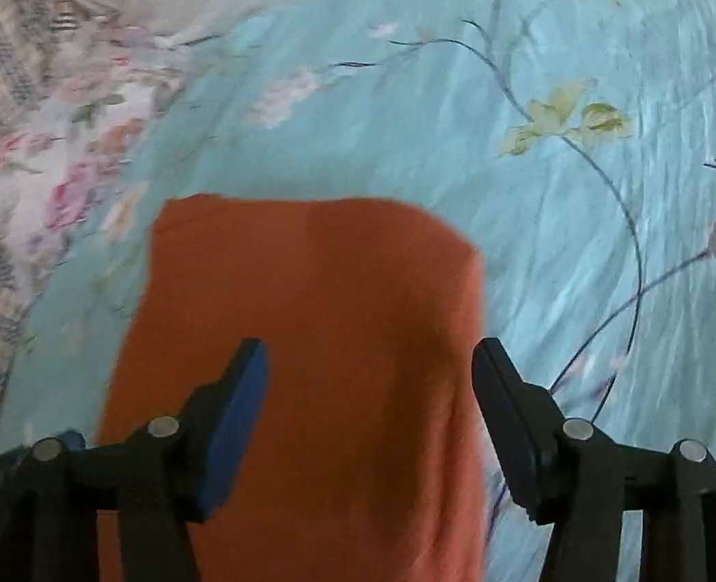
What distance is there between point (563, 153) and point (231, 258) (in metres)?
0.18

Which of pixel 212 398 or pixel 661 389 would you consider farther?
pixel 661 389

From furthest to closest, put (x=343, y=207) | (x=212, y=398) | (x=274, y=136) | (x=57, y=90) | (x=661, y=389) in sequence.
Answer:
(x=57, y=90) → (x=274, y=136) → (x=343, y=207) → (x=661, y=389) → (x=212, y=398)

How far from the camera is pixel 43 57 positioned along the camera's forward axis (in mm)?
471

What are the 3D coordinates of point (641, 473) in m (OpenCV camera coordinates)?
(0.058, 0.040, 0.067)

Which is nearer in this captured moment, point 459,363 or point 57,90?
point 459,363

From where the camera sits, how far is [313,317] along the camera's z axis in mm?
179

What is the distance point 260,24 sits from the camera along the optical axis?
403mm

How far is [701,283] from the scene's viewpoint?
134 mm

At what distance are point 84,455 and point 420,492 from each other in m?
0.10

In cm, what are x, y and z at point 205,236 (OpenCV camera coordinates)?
(-9.2, -3.2, 24.1)

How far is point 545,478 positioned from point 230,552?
132 millimetres

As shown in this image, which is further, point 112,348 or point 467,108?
point 112,348

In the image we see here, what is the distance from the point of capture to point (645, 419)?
0.422ft

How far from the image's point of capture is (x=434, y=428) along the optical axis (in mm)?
134

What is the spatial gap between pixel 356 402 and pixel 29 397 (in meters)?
0.45

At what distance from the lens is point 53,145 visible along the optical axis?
44.6cm

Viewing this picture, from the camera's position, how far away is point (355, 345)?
0.534ft

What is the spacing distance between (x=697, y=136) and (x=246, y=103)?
356 millimetres

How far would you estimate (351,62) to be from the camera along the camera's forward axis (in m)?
0.29

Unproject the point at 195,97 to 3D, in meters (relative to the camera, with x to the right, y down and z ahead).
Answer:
(-0.192, -0.219, 0.425)

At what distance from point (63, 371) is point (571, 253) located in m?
0.45

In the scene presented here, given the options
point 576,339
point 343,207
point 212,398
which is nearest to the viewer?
point 212,398
